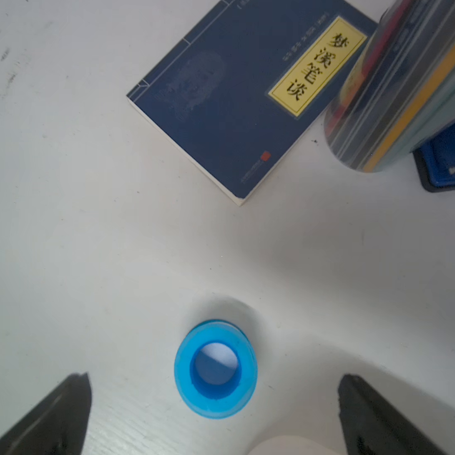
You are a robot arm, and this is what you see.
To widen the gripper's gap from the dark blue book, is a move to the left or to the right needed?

left

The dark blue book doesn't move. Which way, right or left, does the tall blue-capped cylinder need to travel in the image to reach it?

left

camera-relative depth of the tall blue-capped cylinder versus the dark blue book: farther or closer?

closer

